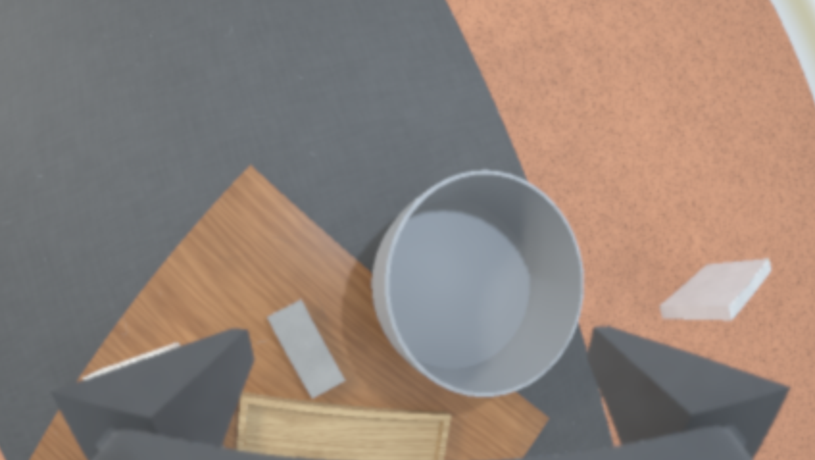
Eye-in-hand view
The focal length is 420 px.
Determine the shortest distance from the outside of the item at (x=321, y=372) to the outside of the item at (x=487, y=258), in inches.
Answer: 1.5 inches.
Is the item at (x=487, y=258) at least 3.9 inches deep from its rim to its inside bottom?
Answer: No.
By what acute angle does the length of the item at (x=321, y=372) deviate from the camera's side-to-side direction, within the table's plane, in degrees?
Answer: 62°.
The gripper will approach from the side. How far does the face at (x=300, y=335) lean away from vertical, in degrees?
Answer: 90°.
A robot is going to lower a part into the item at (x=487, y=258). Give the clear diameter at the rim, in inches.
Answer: 5.5 inches.
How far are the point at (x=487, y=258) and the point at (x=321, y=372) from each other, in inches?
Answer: 5.9 inches.
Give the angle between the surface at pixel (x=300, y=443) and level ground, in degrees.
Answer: 0°.
